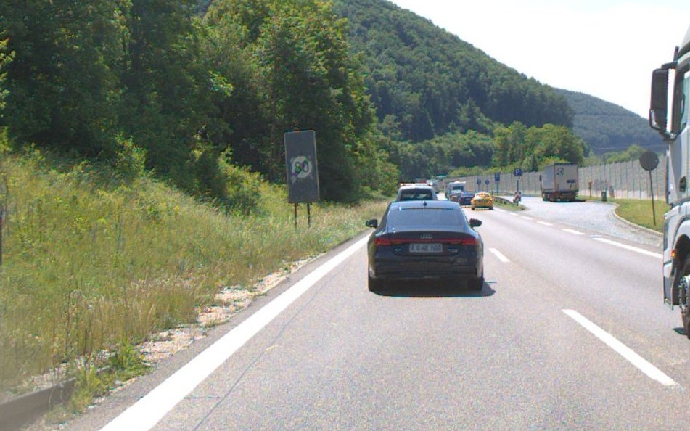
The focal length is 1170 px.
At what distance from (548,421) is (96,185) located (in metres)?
25.6

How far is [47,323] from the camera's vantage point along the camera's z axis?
45.9 feet

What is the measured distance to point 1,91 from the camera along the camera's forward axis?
29.5m

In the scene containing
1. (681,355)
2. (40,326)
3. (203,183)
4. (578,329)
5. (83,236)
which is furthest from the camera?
(203,183)

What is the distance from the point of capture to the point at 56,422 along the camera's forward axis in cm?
806

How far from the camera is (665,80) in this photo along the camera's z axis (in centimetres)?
1296

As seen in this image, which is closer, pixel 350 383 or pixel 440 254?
pixel 350 383

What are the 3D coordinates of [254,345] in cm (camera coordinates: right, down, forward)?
(-94, 128, 1220)

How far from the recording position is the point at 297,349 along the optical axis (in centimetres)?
1186

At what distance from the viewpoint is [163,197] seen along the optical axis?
1293 inches

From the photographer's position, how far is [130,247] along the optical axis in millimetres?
24313

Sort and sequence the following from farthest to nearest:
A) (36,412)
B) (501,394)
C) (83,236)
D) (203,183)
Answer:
(203,183), (83,236), (501,394), (36,412)

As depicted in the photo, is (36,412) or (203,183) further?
(203,183)

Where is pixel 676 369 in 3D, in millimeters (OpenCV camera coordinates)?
(2981, 1321, 10442)

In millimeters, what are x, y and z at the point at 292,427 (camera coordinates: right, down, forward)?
(-349, 1348, 7867)

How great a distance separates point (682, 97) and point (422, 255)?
19.0 feet

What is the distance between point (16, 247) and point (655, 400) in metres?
13.9

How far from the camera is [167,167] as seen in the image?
41582 mm

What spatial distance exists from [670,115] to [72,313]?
291 inches

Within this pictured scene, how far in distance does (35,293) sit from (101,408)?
8.78 meters

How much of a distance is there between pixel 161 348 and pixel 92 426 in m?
4.52

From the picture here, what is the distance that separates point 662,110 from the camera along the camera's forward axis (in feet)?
42.3

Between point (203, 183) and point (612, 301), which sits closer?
point (612, 301)
